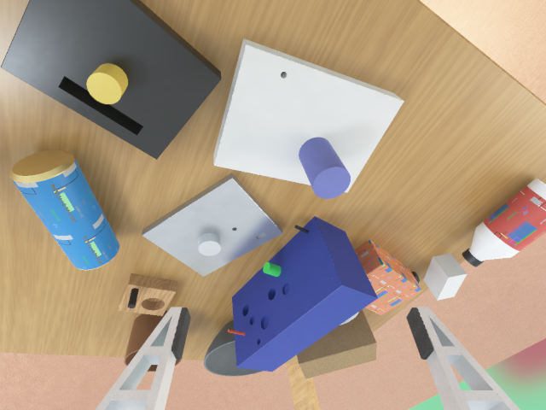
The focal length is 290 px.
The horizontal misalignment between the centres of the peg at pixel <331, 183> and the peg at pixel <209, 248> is 18.6 centimetres.
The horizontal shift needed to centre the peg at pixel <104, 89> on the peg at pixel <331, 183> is 20.2 centimetres.
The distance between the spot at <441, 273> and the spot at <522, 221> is 15.0 centimetres.
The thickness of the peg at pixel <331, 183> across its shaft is 3.7 centimetres.
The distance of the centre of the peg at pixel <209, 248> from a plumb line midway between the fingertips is 19.3 centimetres.
